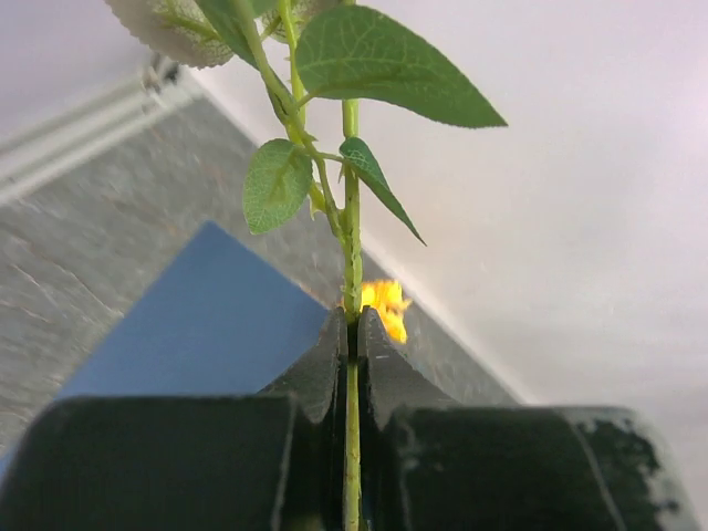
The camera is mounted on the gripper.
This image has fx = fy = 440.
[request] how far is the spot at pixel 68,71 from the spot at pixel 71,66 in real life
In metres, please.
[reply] It's about 0.006 metres.
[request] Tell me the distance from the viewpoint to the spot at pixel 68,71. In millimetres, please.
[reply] Roughly 420 millimetres.
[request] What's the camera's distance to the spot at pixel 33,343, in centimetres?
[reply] Roughly 32.4 centimetres.
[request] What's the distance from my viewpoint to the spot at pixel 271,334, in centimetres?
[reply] I'd estimate 45.4 centimetres.
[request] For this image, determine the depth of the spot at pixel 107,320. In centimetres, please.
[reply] 36.2 centimetres or so.
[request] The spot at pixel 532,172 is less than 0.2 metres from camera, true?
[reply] No
